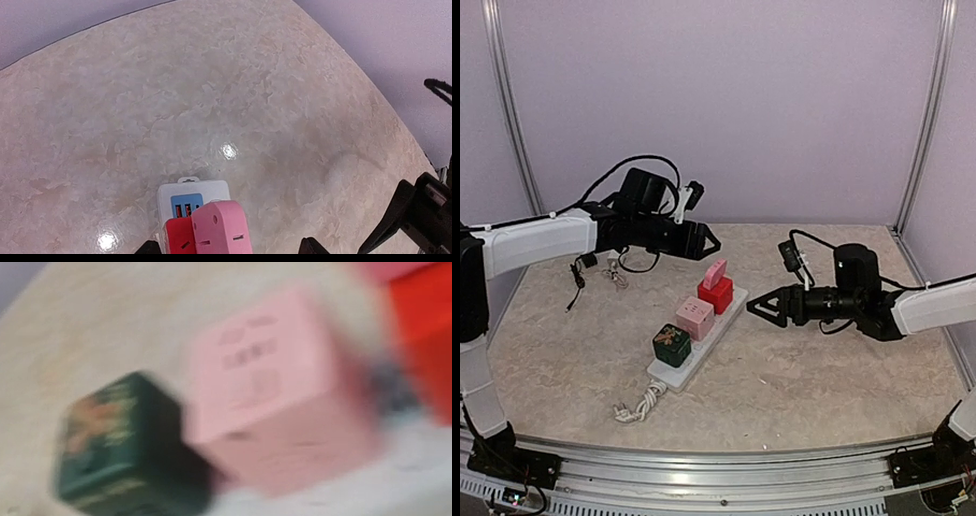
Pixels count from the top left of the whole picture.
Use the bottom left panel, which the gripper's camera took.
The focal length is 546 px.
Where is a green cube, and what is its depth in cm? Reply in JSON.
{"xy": [123, 454], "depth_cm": 22.7}
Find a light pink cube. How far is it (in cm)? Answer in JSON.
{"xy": [279, 390], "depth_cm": 19.3}
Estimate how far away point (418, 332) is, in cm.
16.1
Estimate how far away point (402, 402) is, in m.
0.225
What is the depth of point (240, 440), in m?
0.202
